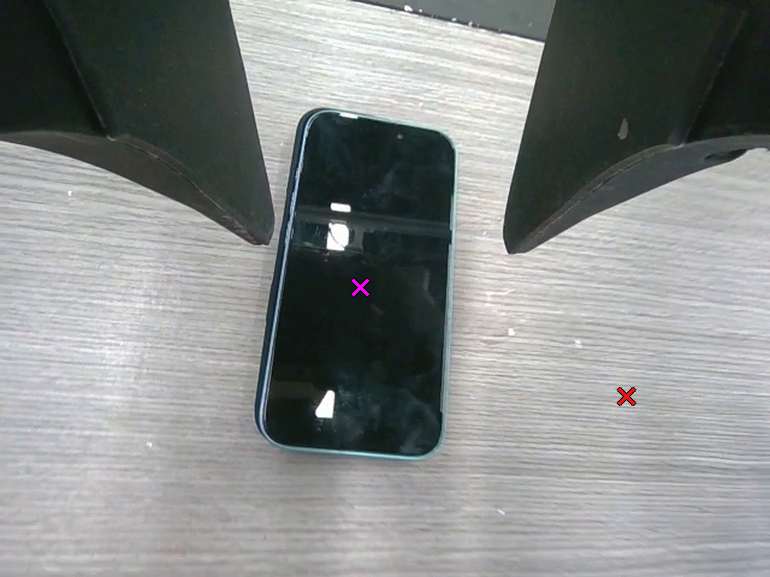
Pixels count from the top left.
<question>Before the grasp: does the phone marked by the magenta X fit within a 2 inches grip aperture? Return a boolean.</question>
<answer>False</answer>
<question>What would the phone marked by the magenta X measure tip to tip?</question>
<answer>5.7 inches.</answer>
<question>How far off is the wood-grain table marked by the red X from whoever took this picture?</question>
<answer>8.7 inches.</answer>
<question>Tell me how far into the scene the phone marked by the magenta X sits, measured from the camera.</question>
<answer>7.6 inches.</answer>
